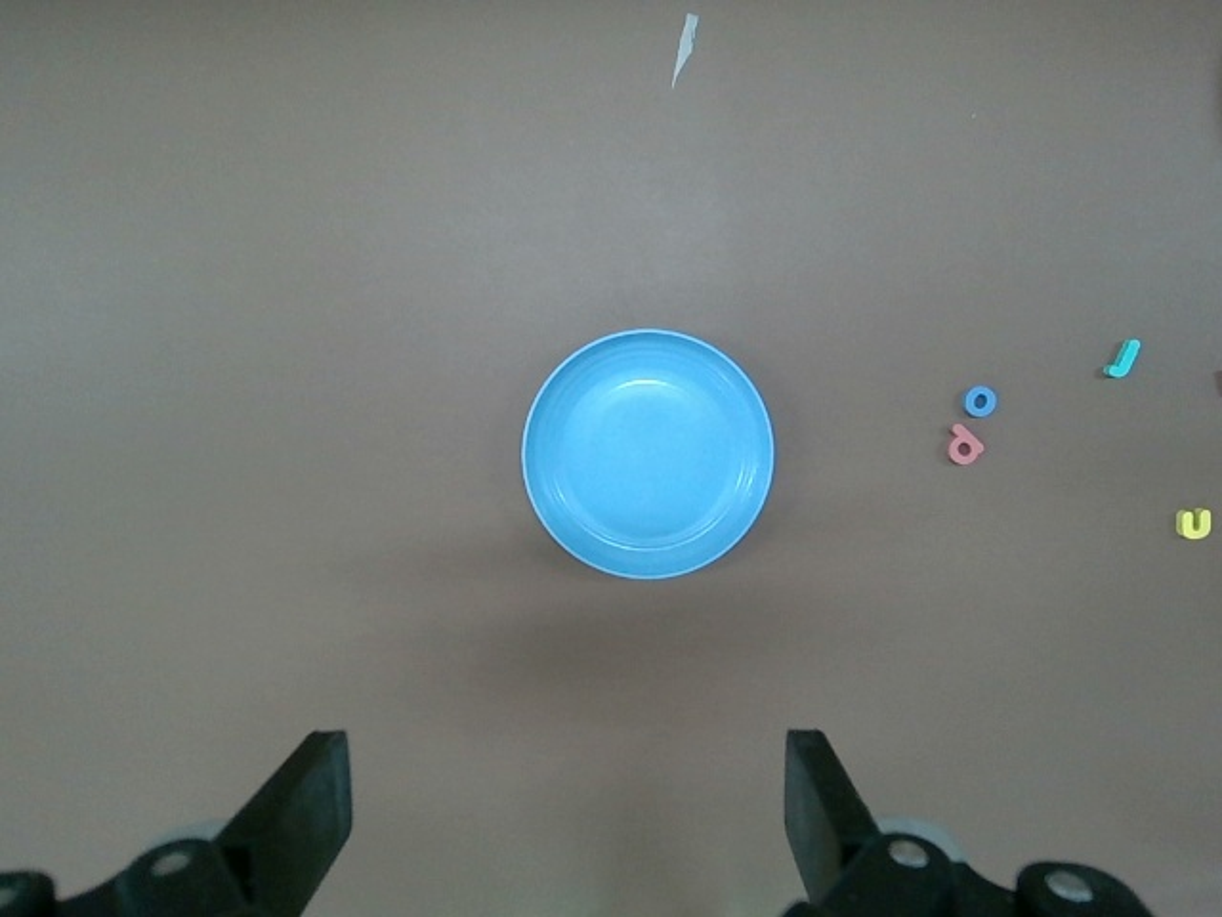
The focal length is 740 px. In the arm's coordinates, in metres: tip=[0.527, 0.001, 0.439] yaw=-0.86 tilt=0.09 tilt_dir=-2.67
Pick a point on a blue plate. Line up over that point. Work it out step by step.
Blue plate: pixel (648, 455)
Where the gripper would land: (616, 448)
Gap right in the image: about 0.027 m
Gap up in the image: about -0.006 m
Image right, in the arm's axes = (cos(yaw), sin(yaw)) = (cos(-0.86), sin(-0.86)) = (0.652, -0.758)
Image up, in the arm's axes = (-sin(yaw), cos(yaw)) = (0.758, 0.652)
Move = gap right * image right + gap up * image up = 0.027 * (0.652, -0.758) + (-0.006) * (0.758, 0.652) = (0.013, -0.024) m
Target = tip + move = (0.527, 0.001) + (0.013, -0.024) = (0.540, -0.023) m
Distance to move = sqrt(0.013^2 + (-0.024)^2) = 0.027 m
Lined up to begin with (within 0.02 m)? 0.027 >= 0.02, so no
